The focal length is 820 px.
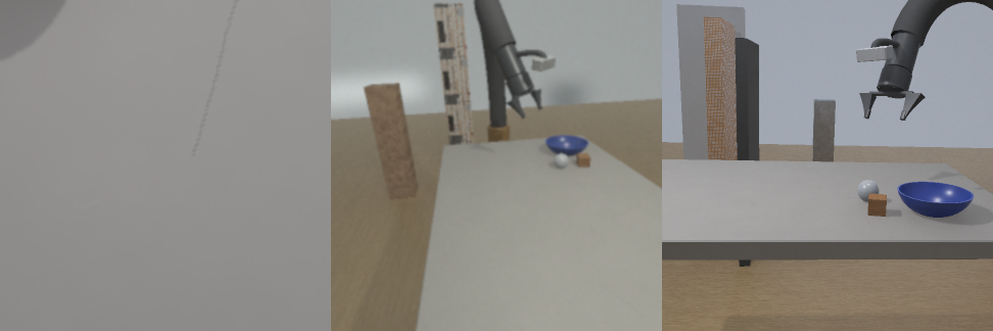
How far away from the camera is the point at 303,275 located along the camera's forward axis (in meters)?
0.256

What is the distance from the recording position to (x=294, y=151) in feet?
0.826

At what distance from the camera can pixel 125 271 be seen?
0.836ft

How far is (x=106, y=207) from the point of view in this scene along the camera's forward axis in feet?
0.828

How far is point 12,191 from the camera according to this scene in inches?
9.88
